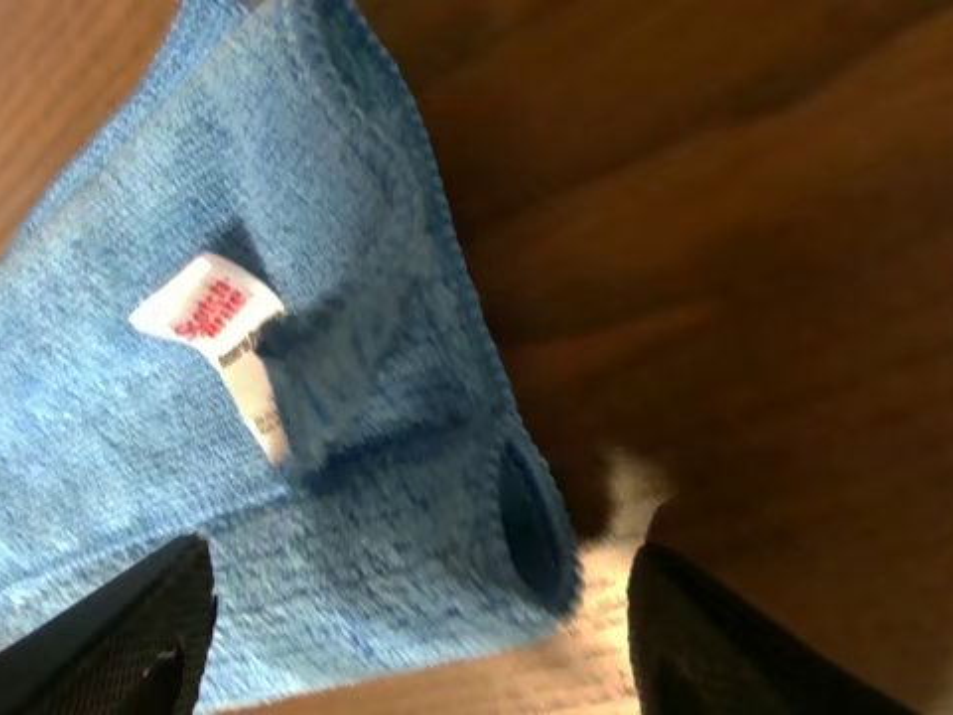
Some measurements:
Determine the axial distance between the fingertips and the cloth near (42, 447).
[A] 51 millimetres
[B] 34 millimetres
A
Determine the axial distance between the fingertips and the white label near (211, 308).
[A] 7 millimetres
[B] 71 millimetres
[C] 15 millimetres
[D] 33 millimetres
D
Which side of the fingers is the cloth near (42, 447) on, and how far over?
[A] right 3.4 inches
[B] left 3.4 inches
B
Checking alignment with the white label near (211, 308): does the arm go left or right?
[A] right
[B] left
B
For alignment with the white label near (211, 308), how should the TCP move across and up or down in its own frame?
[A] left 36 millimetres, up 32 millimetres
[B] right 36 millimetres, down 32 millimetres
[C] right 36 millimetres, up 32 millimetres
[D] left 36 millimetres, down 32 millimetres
A
